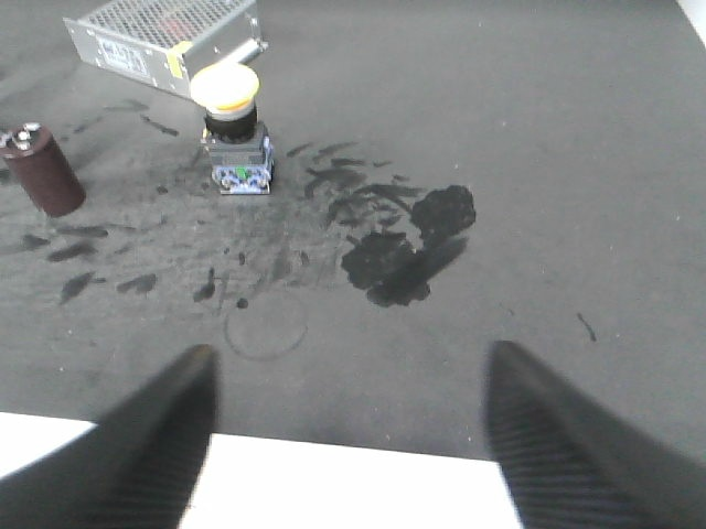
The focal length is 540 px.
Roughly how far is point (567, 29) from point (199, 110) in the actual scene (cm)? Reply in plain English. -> Just about 32.6 cm.
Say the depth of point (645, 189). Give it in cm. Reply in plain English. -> 35.2 cm, roughly.
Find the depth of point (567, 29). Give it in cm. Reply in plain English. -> The camera is 48.7 cm from point (567, 29).
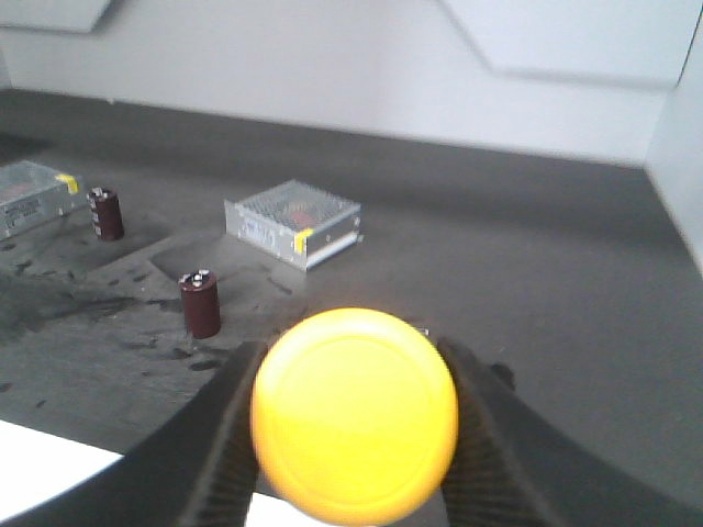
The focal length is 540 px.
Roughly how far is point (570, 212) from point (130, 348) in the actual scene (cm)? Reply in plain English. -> Just about 55.9 cm.
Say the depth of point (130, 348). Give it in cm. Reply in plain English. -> 45.6 cm, roughly.
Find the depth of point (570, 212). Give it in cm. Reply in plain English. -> The camera is 72.4 cm from point (570, 212).
